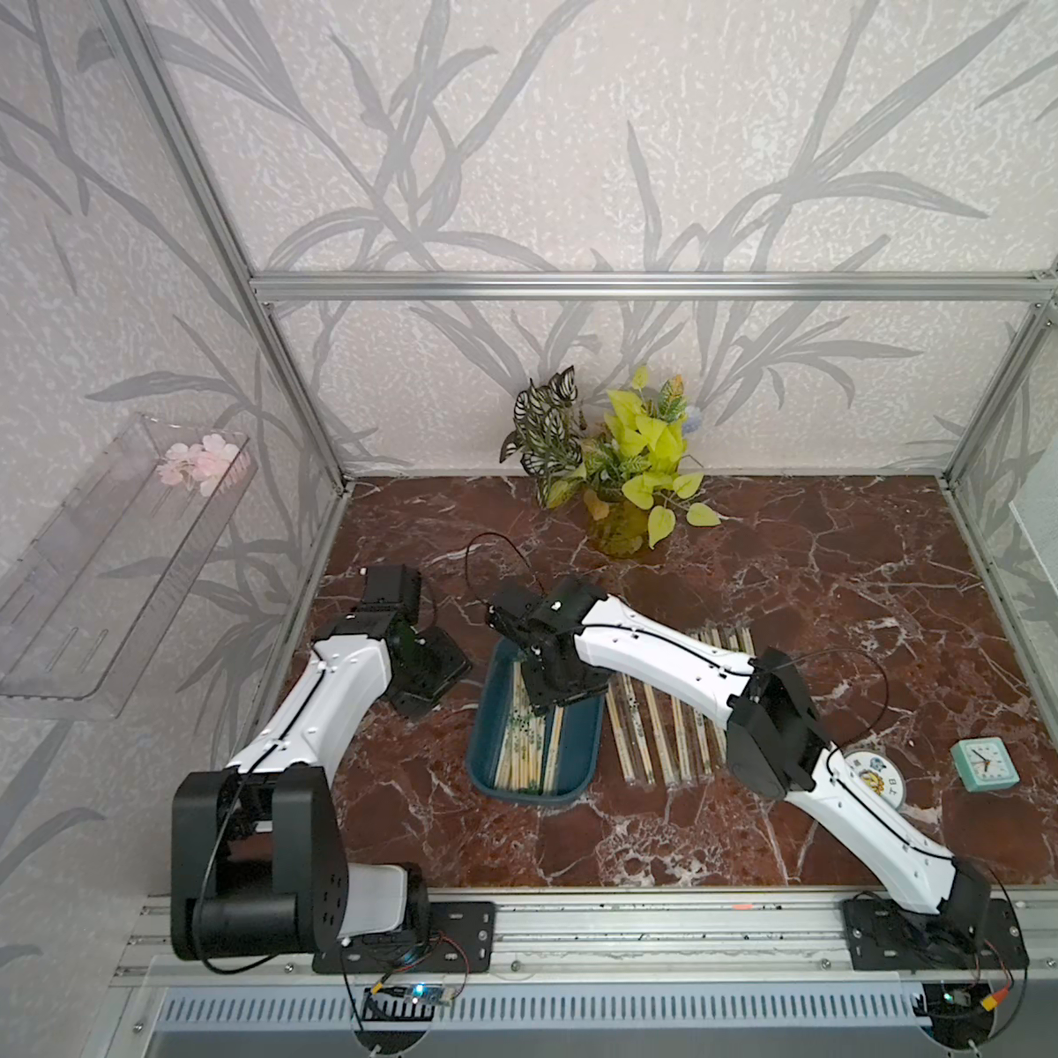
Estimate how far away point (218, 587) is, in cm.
93.0
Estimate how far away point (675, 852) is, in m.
0.814
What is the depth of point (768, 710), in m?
0.644
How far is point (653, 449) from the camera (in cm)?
91.6
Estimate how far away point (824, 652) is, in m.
0.994
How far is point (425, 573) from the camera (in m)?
1.092
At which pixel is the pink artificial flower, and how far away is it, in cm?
(215, 466), 77.0 cm
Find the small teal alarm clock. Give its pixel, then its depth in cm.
(984, 763), 86.2 cm
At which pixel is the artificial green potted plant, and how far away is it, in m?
(626, 471), 0.929 m
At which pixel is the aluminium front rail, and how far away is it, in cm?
(782, 939), 76.2 cm
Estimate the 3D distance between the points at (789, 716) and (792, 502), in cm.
62.7
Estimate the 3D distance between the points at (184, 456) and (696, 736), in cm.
74.3
